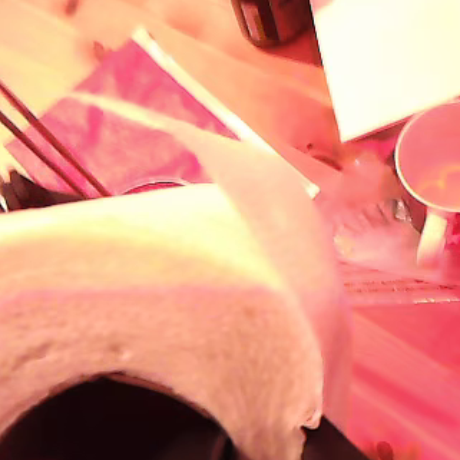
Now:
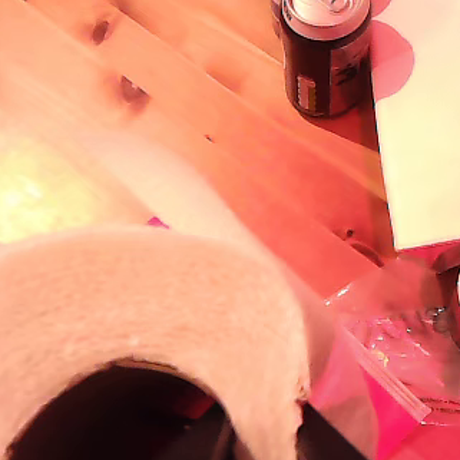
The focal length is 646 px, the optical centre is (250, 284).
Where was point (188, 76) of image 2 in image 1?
[152, 31]
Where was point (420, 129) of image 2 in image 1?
[355, 32]
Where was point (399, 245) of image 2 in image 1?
[344, 138]
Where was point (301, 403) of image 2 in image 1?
moved
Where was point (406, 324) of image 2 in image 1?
[367, 218]
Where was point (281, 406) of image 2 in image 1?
moved
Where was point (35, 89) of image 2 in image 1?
[19, 64]
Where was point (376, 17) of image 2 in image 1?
out of view
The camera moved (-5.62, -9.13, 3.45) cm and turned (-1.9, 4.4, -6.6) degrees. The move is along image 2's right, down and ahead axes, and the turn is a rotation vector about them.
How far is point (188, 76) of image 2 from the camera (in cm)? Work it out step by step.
Match in image 1: (152, 31)
Lens distortion: small
With the camera's turn undone = (152, 31) rotated by (1.9, -4.4, 6.6) degrees = (131, -10)
Parallax in y = -10 - 76 = -86 px
Pixels from centre = -10 - 284 = -294 px
Depth = (focal length * move down - pixels from centre * move ahead) / parallax = (646 * (-9.13) - (-294) * 3.45) / (-86) = (-5897.98 - (-1014.3)) / (-86) = -4883.68 / (-86) = 56.8 cm
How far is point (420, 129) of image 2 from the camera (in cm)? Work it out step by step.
Match in image 1: (355, 32)
Lens distortion: small
With the camera's turn undone = (355, 32) rotated by (1.9, -4.4, 6.6) degrees = (335, 21)
Parallax in y = 21 - 129 = -108 px
Pixels from centre = 21 - 284 = -263 px
Depth = (focal length * move down - pixels from centre * move ahead) / parallax = (646 * (-9.13) - (-263) * 3.45) / (-108) = (-5897.98 - (-907.35)) / (-108) = -4990.63 / (-108) = 46.2 cm
